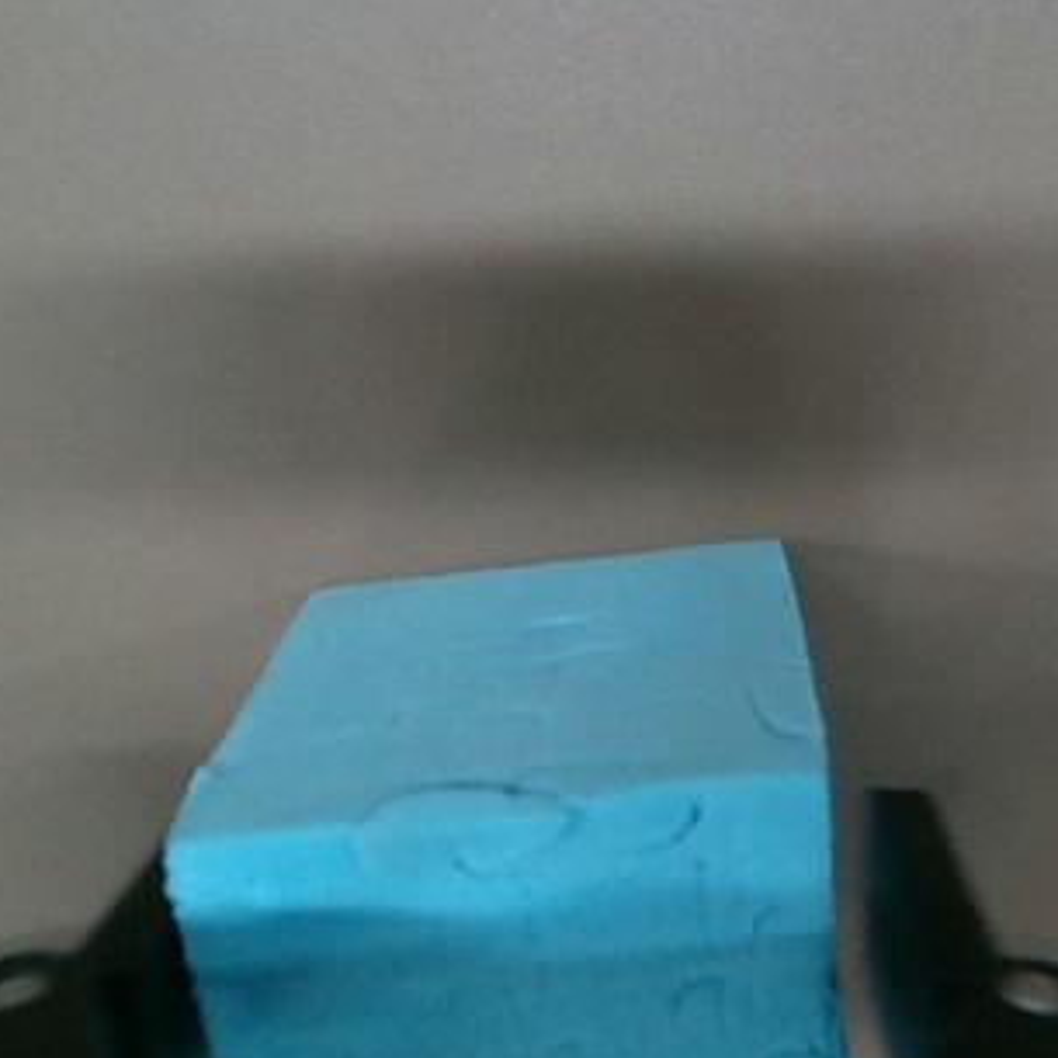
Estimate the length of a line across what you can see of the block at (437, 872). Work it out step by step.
Real size ≈ 5.5 cm
Edge pixels: (171, 891), (825, 845)
Size in pixels = √((825 - 171)² + (891 - 845)²) = 656 px
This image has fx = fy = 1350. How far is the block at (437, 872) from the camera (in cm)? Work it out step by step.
Depth = focal length × real size / size in pixels = 1350 × 5.5 / 656 = 11.3 cm
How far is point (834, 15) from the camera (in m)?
0.16
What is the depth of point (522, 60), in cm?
15.8
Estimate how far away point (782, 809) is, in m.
0.11
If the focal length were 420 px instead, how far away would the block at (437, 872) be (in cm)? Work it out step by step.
Depth = focal length × real size / size in pixels = 420 × 5.5 / 656 = 3.5 cm
